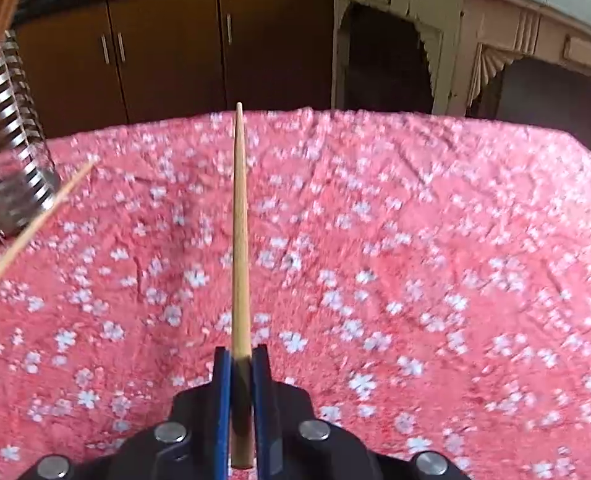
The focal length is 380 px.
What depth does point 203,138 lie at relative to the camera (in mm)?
319

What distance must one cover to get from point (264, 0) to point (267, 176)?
3.768 ft

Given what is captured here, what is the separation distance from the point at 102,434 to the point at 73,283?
0.314ft

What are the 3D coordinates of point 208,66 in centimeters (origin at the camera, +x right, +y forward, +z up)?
(-29.3, 123.5, 62.7)

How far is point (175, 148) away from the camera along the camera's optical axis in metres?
0.305

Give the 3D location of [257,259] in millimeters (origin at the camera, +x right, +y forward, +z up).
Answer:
(-21, 211, -11)

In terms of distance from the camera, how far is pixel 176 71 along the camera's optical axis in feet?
4.001

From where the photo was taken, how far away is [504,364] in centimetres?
16.5

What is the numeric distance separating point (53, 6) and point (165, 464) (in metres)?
1.430

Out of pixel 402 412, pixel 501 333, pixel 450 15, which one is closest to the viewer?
pixel 402 412

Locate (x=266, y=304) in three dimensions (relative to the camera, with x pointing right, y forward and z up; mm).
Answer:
(-14, 186, -32)

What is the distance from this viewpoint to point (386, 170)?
11.70 inches

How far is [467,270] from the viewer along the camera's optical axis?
214mm

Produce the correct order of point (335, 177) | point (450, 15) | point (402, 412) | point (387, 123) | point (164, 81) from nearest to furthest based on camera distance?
1. point (402, 412)
2. point (335, 177)
3. point (387, 123)
4. point (450, 15)
5. point (164, 81)

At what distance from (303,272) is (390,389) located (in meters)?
0.080

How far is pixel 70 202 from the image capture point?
0.243m

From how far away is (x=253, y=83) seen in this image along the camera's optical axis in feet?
4.333

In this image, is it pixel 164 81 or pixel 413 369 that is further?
pixel 164 81

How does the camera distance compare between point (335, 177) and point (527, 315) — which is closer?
point (527, 315)

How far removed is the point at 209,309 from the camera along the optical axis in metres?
0.181

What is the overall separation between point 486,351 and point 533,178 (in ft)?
0.774

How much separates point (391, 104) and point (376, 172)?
0.807m

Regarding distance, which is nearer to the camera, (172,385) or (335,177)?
(172,385)
